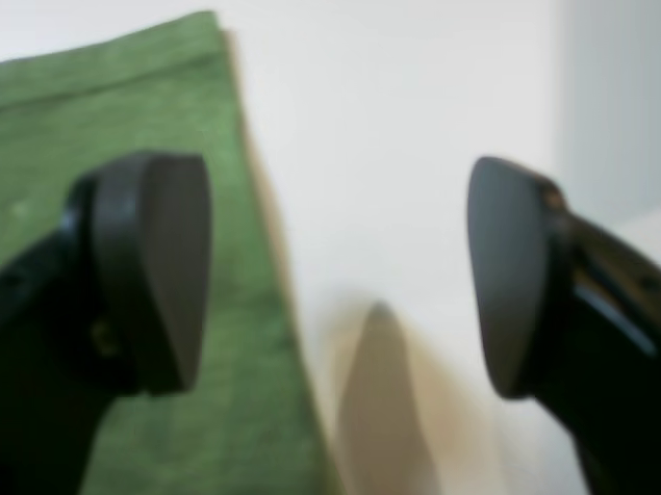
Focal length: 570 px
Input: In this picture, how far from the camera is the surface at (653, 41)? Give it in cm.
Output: ~16.5 cm.
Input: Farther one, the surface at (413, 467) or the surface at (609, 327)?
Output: The surface at (413, 467).
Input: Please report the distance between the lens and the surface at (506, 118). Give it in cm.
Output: ~16.1 cm.
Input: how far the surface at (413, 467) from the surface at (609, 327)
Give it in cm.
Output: ~8.5 cm.
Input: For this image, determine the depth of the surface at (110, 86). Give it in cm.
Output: ~17.1 cm.
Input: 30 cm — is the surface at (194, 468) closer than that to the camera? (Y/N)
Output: Y.
